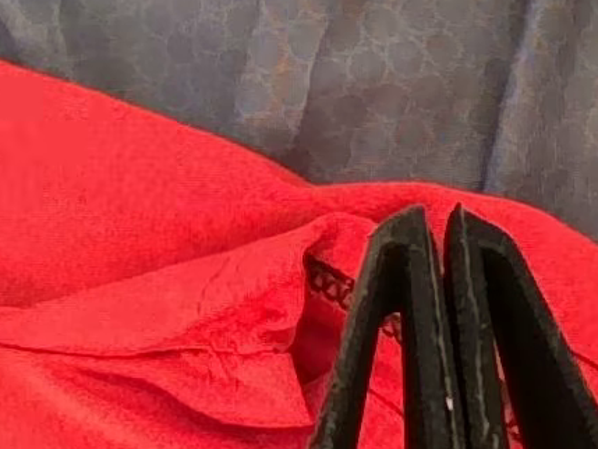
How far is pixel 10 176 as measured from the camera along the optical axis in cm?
19.4

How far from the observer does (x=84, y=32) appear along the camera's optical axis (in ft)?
0.65

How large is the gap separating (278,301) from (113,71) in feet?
0.23

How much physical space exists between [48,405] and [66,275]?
0.105ft

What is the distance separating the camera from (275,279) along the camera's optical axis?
0.15 m

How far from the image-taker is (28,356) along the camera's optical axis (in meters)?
0.17

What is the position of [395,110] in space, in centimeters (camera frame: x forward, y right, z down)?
(18.0, 2.0, -2.3)

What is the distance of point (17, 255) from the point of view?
0.636 feet

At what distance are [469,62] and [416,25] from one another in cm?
1.3

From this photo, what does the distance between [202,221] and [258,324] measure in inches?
1.24

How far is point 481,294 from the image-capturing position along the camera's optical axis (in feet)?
0.35

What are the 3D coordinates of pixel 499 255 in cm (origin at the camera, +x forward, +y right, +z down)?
(11.4, 2.6, 0.4)

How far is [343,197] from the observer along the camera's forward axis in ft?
0.56

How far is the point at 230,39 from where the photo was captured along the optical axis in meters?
0.19

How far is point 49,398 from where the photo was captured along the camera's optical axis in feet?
0.55

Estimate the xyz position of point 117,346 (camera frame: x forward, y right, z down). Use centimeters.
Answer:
(16.4, -3.2, 2.2)

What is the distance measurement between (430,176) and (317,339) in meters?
0.04
